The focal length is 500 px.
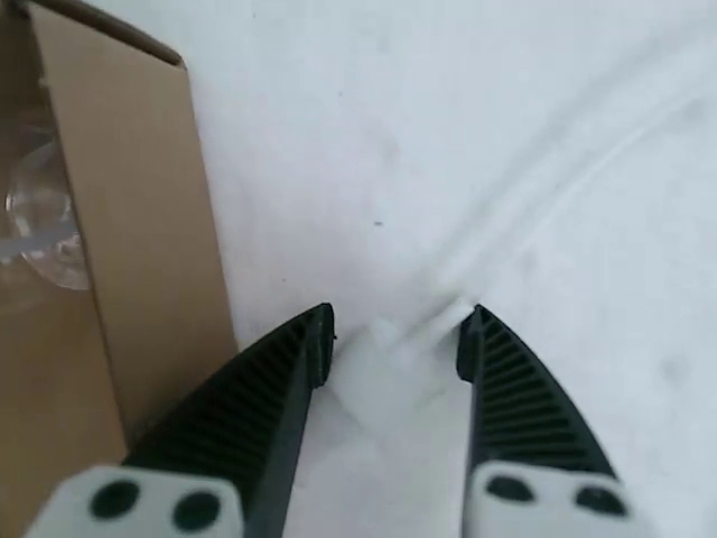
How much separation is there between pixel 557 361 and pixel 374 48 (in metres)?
0.105

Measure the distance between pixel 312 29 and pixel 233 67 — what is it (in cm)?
2.5

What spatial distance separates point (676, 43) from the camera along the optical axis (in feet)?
0.441

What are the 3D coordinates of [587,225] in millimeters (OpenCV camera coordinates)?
(62, -13, 145)

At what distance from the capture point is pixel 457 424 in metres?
0.160

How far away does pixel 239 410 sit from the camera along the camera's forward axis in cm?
9.8

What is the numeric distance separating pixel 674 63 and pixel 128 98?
13.8cm

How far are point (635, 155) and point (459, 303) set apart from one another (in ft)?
0.210

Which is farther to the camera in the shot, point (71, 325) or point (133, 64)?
point (71, 325)

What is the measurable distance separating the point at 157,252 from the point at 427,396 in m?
0.090

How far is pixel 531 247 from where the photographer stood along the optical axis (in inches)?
5.79

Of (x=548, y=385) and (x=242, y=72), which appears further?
(x=242, y=72)

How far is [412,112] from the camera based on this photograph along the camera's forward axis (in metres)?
0.144

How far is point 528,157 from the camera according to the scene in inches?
5.62

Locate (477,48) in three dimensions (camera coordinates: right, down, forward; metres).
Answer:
(0.030, -0.061, 0.140)

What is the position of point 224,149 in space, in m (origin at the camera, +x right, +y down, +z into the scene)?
(-0.043, -0.036, 0.151)

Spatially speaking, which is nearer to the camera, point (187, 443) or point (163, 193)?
point (187, 443)

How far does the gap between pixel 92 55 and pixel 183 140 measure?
0.037 meters

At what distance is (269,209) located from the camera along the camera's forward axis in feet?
0.503

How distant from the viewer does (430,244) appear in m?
0.149

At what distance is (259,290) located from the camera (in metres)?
0.157
